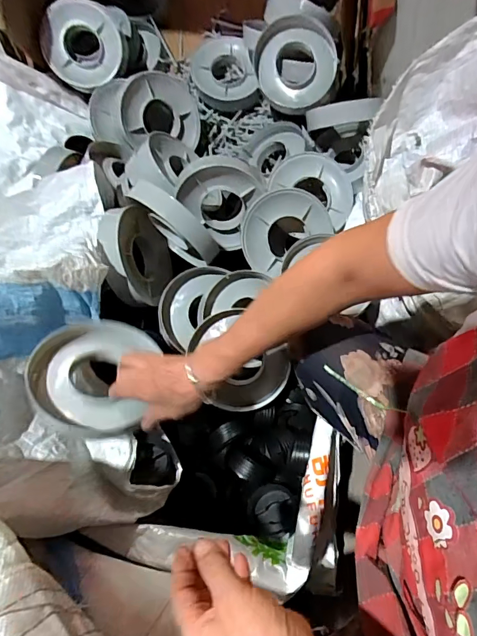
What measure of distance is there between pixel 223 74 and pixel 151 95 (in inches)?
9.04

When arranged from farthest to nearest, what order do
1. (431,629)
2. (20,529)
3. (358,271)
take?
(20,529) > (358,271) > (431,629)

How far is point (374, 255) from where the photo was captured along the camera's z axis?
1.234ft

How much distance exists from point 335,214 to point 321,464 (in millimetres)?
468

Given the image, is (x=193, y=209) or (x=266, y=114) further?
(x=266, y=114)

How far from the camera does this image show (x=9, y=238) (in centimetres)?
76.0

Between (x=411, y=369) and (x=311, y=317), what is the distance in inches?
7.01

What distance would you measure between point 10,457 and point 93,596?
0.191 meters

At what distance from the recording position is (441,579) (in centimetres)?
22.7

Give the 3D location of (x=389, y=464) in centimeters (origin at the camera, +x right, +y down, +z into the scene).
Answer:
(18.2, 17.6, 44.1)

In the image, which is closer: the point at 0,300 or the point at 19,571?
the point at 19,571

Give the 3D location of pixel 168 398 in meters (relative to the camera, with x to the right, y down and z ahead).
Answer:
(-0.073, 0.100, 0.496)

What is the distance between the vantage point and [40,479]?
0.527 metres

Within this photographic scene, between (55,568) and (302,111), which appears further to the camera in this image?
(302,111)

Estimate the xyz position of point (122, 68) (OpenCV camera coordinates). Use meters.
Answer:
(-0.241, -0.565, 1.113)

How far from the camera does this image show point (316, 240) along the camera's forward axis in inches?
27.88

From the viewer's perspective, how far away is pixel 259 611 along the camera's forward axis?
252mm

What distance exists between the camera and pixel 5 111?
43.10 inches

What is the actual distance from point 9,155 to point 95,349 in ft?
2.287

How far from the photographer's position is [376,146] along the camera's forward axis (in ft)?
2.275

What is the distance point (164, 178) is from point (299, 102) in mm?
338

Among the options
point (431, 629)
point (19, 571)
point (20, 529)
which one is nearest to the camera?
point (431, 629)

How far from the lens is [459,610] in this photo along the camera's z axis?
0.670 ft
